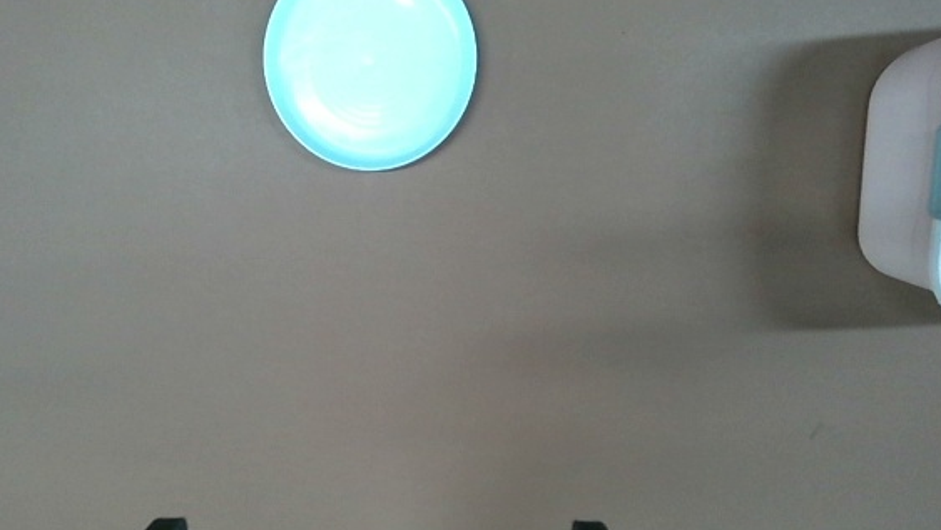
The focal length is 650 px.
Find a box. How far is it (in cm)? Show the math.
Location: (906, 174)
Endpoints: (903, 54), (903, 281)
Size in the image = 281 − 54 = 227 px
Physical size ≈ 18.2 cm
Depth = focal length × physical size / size in the image = 650 × 18.2 / 227 = 52.1 cm
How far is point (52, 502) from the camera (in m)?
0.69
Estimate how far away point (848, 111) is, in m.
0.56
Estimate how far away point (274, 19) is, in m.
0.55
